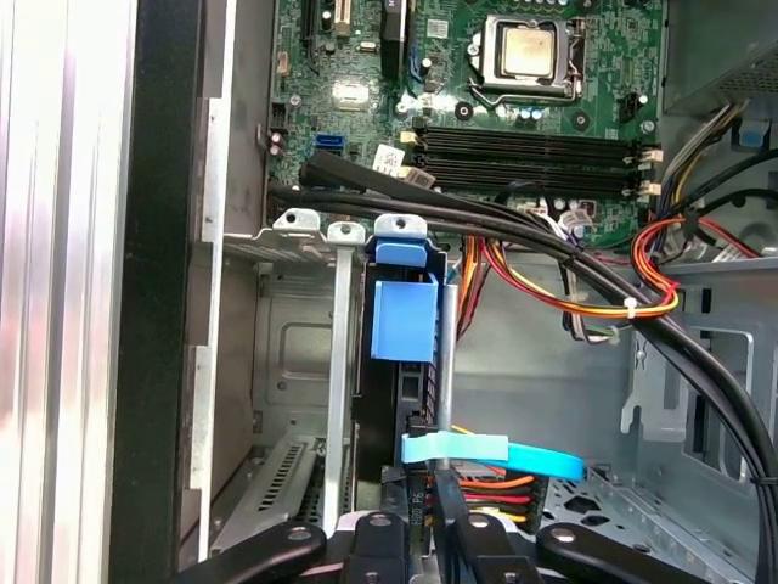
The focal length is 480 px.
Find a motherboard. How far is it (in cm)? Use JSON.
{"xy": [519, 97], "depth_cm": 29.9}
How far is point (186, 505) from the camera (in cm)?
14.6
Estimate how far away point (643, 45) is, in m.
0.305
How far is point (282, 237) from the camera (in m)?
0.174
